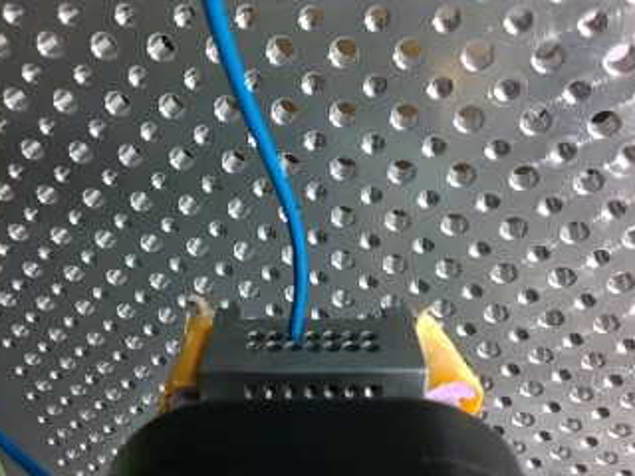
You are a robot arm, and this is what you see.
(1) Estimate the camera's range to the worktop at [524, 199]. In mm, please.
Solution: Somewhere near 207 millimetres.
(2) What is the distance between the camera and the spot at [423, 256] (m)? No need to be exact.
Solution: Close to 0.23 metres.
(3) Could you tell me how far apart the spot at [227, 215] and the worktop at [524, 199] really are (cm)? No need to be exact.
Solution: 11 centimetres
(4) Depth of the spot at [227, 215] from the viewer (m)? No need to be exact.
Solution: Close to 0.23 metres.
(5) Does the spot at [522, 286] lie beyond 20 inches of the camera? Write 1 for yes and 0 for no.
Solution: 0
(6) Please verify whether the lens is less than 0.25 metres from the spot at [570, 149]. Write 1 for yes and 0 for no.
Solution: 1
